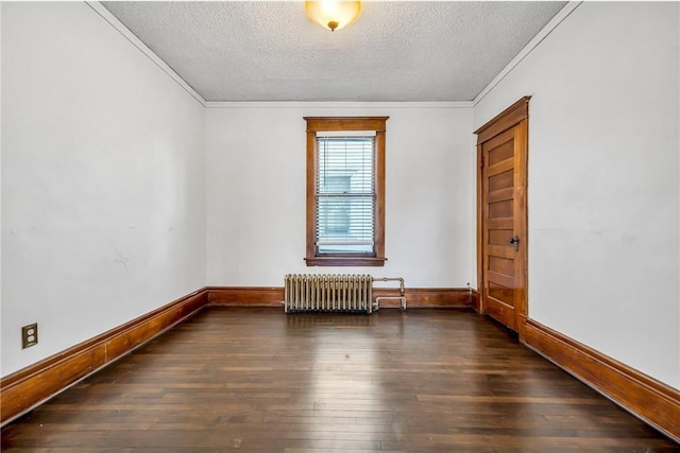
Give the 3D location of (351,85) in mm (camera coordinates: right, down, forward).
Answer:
(133, -1686, 3746)

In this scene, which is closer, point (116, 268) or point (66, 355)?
point (66, 355)

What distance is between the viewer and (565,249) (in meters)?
2.47

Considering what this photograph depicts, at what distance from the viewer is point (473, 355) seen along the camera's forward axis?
267 centimetres

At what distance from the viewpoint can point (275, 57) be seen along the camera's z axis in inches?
123

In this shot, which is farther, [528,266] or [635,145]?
[528,266]

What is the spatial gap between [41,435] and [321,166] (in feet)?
11.7

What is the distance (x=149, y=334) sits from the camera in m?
3.02

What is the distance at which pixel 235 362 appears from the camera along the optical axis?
2539 mm

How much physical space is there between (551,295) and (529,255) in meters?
0.44

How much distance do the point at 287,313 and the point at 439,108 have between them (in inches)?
134

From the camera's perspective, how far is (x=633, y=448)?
1586 millimetres

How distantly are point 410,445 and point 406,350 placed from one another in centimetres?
121

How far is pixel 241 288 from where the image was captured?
4.32 m

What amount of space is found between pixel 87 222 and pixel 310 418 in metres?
2.11

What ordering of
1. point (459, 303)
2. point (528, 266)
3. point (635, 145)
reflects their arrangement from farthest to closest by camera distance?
point (459, 303)
point (528, 266)
point (635, 145)

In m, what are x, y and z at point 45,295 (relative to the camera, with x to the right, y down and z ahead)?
(-1.88, 0.44, 2.00)

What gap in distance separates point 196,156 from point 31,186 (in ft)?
7.35

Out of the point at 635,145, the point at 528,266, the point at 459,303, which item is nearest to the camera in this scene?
the point at 635,145

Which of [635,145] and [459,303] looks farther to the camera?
[459,303]

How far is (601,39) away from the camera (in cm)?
214

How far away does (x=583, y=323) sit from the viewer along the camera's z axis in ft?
7.48

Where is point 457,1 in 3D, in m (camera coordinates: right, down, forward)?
(0.87, -1.68, 2.34)
